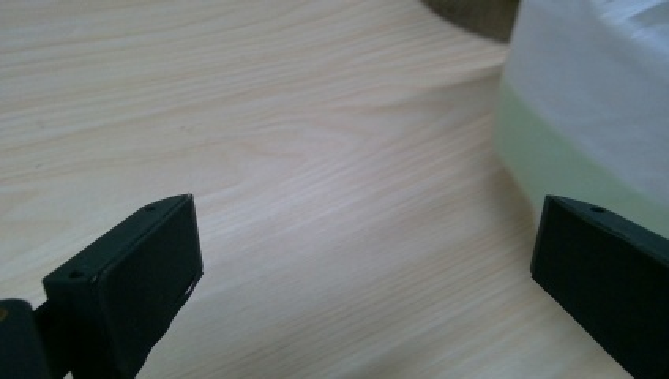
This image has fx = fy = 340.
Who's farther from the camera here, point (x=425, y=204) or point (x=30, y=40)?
point (x=30, y=40)
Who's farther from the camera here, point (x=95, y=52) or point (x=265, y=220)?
point (x=95, y=52)
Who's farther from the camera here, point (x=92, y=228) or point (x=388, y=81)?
point (x=388, y=81)
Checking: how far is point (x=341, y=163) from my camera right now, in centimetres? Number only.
17.0
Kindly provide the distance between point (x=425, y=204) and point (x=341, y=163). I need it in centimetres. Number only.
4.5
